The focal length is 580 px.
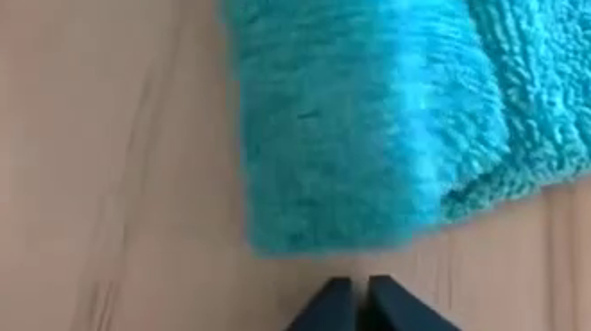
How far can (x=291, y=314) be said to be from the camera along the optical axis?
101mm

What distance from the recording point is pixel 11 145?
10.7 cm

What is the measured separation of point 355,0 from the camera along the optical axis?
0.355 feet

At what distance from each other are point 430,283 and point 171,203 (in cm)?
5.0

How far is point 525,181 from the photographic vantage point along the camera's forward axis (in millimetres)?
108

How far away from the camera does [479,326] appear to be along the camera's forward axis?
10.3 centimetres

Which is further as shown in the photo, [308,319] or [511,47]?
[511,47]

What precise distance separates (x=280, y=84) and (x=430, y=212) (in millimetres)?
36

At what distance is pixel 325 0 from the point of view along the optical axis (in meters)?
0.109

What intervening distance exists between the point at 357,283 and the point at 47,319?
5.4 centimetres

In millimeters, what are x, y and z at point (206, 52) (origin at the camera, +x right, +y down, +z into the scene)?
(-17, -22, 117)

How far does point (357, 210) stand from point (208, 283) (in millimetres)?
29

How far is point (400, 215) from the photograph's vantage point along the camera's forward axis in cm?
10.0

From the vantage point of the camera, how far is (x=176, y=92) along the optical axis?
113mm

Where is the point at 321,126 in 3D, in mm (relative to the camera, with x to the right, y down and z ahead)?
(5, -7, 105)

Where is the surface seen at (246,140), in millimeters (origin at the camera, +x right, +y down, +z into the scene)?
(-9, -5, 109)

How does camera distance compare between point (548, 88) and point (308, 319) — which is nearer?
point (308, 319)

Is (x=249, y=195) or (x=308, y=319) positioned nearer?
(x=308, y=319)

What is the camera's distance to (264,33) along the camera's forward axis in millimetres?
111

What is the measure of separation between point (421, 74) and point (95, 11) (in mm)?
65
